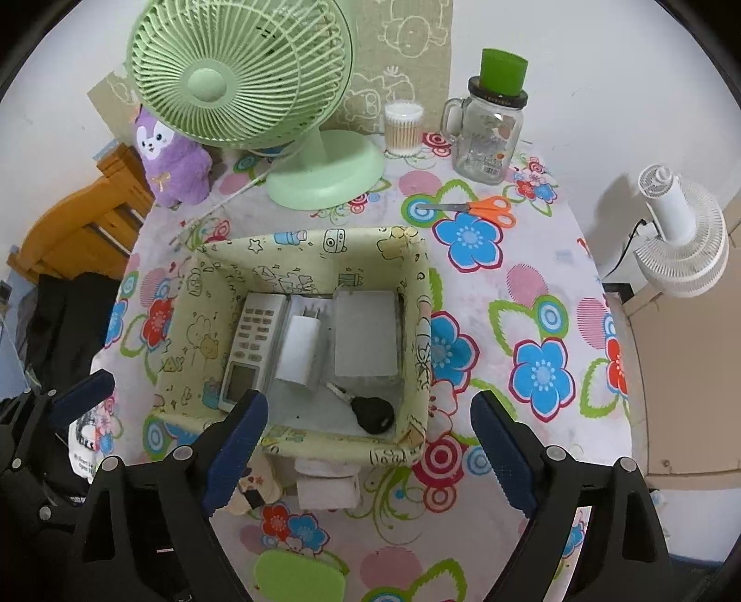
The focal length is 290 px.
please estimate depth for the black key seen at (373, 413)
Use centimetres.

23.1 centimetres

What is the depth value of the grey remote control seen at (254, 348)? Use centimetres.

24.5 centimetres

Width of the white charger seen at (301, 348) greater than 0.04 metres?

nope

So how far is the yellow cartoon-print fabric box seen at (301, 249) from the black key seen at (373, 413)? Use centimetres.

14.6 centimetres

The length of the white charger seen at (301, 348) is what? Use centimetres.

5.6 centimetres

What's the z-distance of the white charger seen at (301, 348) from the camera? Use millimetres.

221 millimetres

